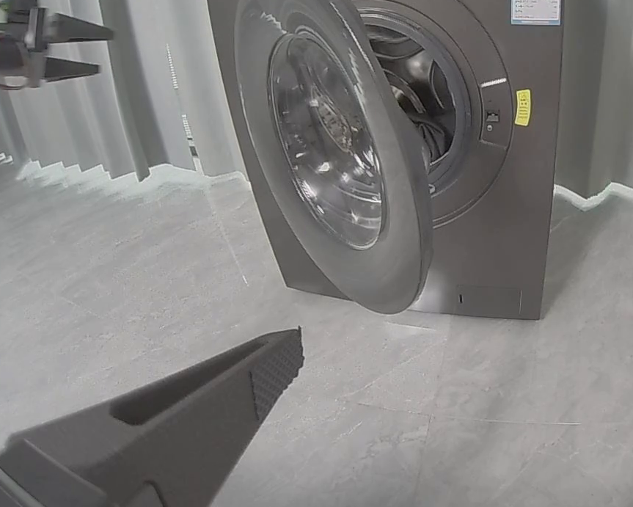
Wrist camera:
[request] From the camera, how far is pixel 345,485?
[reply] about 62.1 centimetres
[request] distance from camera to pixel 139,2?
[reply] about 120.4 centimetres
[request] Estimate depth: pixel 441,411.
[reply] about 66.5 centimetres
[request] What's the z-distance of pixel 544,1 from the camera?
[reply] about 34.2 centimetres
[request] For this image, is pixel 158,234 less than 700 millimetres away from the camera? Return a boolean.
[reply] false
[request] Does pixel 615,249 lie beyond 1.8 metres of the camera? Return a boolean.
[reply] false
